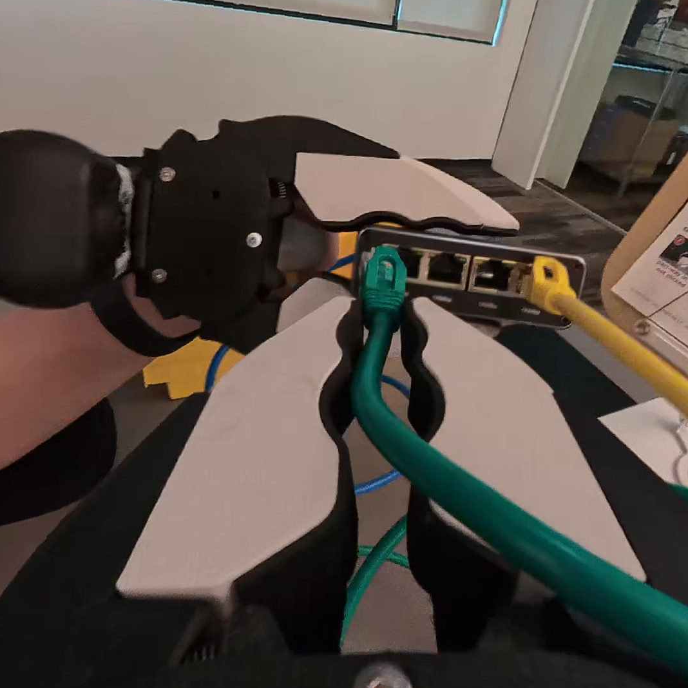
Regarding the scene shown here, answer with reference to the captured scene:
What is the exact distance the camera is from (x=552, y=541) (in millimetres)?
61

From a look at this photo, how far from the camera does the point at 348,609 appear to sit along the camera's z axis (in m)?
0.332

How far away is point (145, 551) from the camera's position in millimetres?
71

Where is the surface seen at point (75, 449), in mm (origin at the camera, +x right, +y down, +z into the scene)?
(-197, 77, 407)

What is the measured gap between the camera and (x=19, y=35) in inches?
89.02

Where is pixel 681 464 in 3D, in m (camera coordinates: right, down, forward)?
(0.321, 0.113, 0.465)

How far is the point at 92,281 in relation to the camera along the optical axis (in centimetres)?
14.4

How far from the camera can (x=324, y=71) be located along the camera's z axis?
9.185 feet

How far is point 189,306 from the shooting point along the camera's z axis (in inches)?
8.55

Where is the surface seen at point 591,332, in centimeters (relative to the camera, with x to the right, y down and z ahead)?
(6.8, -0.3, 13.6)

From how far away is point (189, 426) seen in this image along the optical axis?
0.300 ft

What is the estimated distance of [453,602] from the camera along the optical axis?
0.075m
